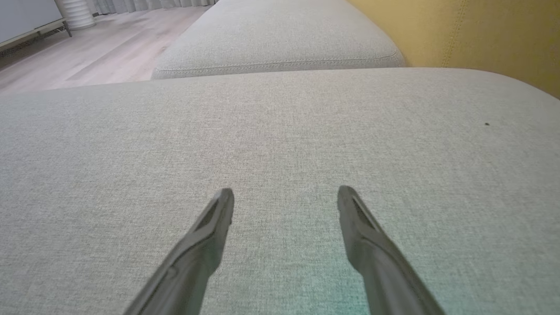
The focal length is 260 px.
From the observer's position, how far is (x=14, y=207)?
0.176 metres

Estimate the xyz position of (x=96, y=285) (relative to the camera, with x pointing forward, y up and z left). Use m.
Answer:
(0.132, -0.069, 0.099)

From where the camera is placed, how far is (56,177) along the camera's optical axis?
0.197 m

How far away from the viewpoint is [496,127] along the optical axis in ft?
0.758

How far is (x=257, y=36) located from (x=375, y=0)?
45.6 cm

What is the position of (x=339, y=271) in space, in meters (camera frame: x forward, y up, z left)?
(0.133, -0.060, -0.032)

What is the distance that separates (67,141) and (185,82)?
158mm

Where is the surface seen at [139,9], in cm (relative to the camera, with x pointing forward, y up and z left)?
(330.8, 186.1, 176.5)

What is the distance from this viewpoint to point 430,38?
0.509 m

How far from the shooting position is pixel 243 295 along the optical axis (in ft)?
0.412

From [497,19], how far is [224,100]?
1.564 ft

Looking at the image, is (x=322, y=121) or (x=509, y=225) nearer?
(x=509, y=225)

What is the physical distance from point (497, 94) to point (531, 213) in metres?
0.192

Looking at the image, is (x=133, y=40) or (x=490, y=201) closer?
(x=490, y=201)

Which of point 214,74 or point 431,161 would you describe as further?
point 214,74

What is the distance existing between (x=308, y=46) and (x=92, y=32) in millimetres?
2864

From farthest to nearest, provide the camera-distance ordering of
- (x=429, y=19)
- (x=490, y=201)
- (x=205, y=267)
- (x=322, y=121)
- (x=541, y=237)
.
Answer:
1. (x=429, y=19)
2. (x=322, y=121)
3. (x=490, y=201)
4. (x=541, y=237)
5. (x=205, y=267)

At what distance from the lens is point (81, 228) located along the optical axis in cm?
15.9

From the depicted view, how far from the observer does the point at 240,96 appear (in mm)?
291

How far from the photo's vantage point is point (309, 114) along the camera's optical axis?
0.826ft

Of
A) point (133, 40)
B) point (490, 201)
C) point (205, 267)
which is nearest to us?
point (205, 267)

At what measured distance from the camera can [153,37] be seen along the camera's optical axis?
212.5cm

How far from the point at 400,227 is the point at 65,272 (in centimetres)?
19.5
